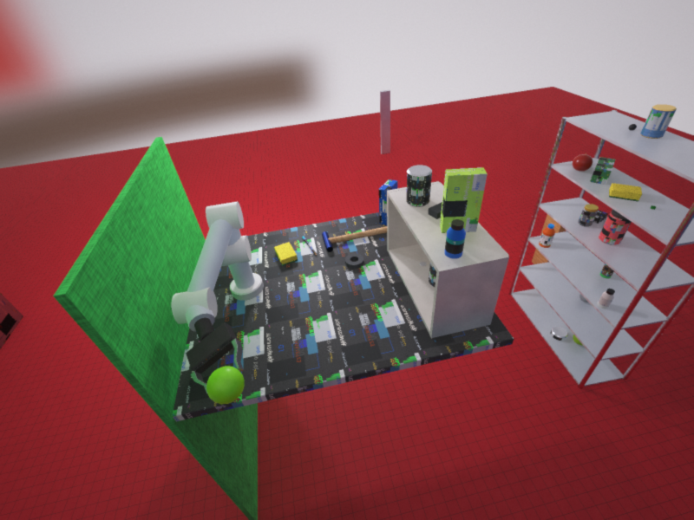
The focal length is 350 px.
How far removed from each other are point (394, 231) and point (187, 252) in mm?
754

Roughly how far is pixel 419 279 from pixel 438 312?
25.7cm

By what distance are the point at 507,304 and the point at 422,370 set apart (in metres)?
0.78

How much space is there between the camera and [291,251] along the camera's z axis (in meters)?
1.35

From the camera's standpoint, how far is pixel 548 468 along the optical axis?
154.2cm

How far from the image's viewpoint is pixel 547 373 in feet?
6.21

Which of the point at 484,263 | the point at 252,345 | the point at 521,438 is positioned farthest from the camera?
the point at 521,438

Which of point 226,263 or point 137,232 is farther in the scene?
point 226,263

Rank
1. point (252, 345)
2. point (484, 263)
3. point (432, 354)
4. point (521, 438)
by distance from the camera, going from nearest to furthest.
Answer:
point (484, 263) < point (432, 354) < point (252, 345) < point (521, 438)

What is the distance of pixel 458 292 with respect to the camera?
3.024ft

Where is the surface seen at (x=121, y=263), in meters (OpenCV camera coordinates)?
(-0.519, 0.007, 0.801)

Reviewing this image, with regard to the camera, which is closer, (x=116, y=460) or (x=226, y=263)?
(x=226, y=263)

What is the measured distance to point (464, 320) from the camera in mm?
1003

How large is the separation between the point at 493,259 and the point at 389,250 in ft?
1.66

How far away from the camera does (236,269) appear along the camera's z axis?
3.761ft

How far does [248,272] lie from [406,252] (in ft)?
1.91

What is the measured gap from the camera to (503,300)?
2.32 m

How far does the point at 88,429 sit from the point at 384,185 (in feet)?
6.55

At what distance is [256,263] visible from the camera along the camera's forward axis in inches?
53.75

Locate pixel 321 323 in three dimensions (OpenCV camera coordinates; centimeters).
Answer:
(-8.1, 20.2, 110.0)

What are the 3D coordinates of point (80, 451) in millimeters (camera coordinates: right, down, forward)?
(-1353, 975, 1765)

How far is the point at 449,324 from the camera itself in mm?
1001

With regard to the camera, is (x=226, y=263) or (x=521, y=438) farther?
(x=521, y=438)
